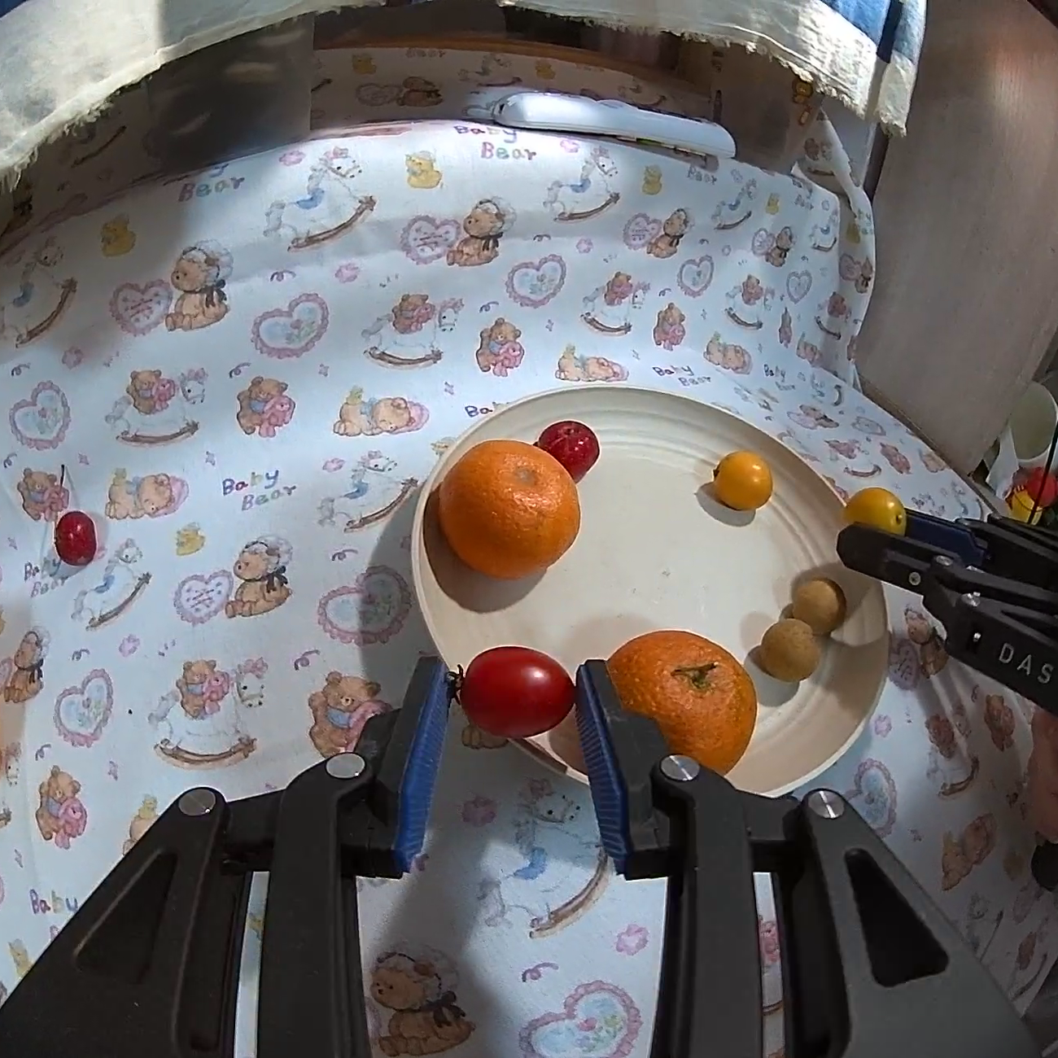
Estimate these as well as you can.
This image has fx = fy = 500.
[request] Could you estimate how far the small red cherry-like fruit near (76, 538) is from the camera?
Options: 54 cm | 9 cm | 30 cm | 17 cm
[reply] 17 cm
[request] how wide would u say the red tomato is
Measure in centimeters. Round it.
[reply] 3 cm
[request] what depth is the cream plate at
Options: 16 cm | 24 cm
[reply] 24 cm
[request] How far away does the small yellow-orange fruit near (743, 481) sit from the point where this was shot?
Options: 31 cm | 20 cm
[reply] 20 cm
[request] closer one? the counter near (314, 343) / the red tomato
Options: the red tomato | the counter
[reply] the red tomato
